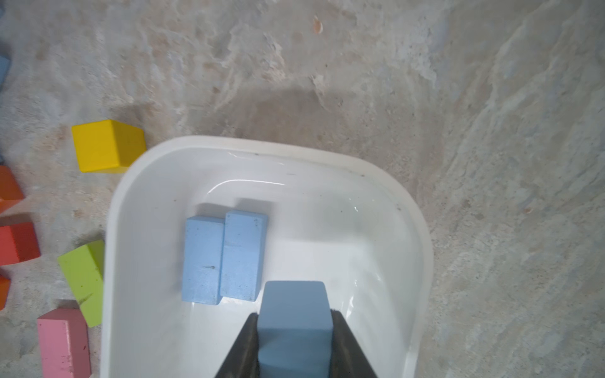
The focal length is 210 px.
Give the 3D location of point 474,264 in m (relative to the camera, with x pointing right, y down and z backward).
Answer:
(0.141, 0.046, -0.164)

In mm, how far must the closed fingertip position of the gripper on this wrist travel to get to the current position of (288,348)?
21

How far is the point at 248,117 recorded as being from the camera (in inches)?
6.57

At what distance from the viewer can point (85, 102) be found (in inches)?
6.90

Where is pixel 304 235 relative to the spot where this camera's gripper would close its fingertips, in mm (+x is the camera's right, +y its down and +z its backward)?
(8, -25, -73)

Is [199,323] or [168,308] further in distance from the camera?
[199,323]

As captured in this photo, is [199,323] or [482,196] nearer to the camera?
[482,196]

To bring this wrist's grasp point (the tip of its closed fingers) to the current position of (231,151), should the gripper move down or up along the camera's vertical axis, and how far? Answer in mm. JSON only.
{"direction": "up", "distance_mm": 73}

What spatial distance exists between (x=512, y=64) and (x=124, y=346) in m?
0.310

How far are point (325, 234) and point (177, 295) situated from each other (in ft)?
0.410

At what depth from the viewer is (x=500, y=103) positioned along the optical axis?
15.3 cm

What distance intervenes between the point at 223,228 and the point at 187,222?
27mm

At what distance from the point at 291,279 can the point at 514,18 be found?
0.238m

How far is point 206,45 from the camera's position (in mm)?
165

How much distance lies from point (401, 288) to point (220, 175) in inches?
5.51

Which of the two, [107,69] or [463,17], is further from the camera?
[107,69]

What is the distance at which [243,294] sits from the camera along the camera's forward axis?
158 mm

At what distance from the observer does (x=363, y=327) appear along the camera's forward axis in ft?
0.540

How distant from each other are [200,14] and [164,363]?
25.3 cm

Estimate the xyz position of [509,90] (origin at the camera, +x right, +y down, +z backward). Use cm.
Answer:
(15.5, -7.4, -15.2)

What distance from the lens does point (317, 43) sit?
0.521ft

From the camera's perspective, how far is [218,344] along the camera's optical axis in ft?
0.597

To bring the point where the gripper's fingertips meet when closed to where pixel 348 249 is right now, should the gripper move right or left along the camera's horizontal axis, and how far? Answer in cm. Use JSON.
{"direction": "right", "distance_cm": 4.3}

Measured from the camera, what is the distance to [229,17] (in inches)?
6.36

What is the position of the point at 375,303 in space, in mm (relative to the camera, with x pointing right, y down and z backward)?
(59, 69, -152)
